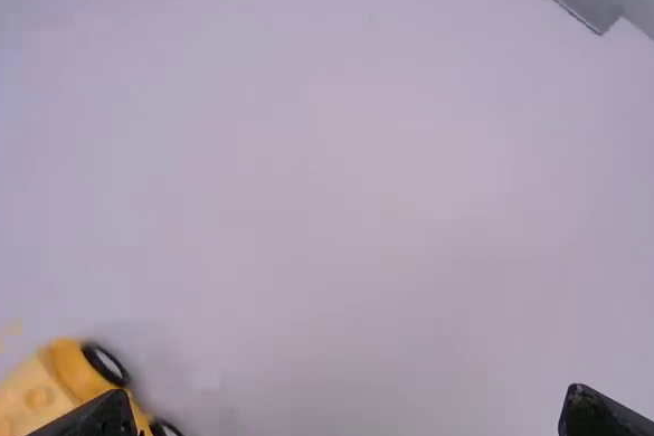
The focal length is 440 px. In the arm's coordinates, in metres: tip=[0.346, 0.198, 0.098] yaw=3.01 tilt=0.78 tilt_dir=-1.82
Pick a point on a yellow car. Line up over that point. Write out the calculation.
Yellow car: pixel (69, 371)
Where the gripper would land: (319, 404)
Gap right in the image ~ -0.107 m
Gap up in the image ~ 0.013 m
Image right, in the arm's axes = (cos(yaw), sin(yaw)) = (cos(3.01), sin(3.01)) = (-0.991, 0.131)
Image up, in the arm's axes = (-sin(yaw), cos(yaw)) = (-0.131, -0.991)
Move = gap right * image right + gap up * image up = -0.107 * (-0.991, 0.131) + 0.013 * (-0.131, -0.991) = (0.104, -0.027) m
Goal = tip + move = (0.346, 0.198) + (0.104, -0.027) = (0.450, 0.171) m
Length of the move = sqrt(0.104**2 + (-0.027)**2) = 0.107 m
Lined up to begin with (within 0.02 m)? 0.107 >= 0.02, so no
